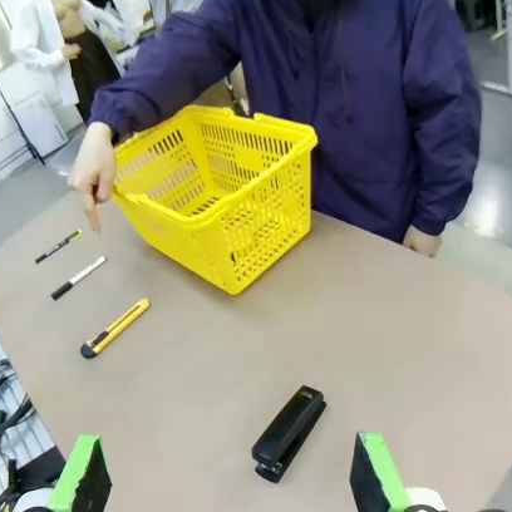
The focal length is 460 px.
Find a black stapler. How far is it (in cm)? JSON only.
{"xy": [275, 451], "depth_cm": 48.7}
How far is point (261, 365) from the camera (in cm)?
62.5
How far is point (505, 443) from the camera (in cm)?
43.9
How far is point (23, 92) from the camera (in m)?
3.721
